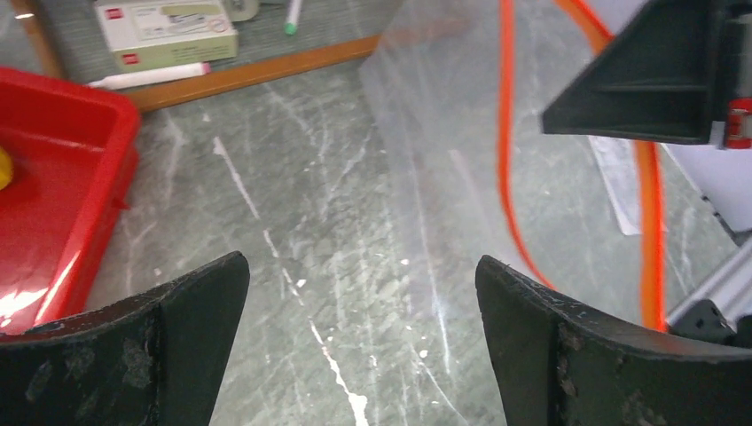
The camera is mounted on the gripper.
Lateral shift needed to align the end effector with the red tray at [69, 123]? Left 0.258 metres.
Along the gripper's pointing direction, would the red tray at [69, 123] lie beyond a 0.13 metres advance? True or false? True.
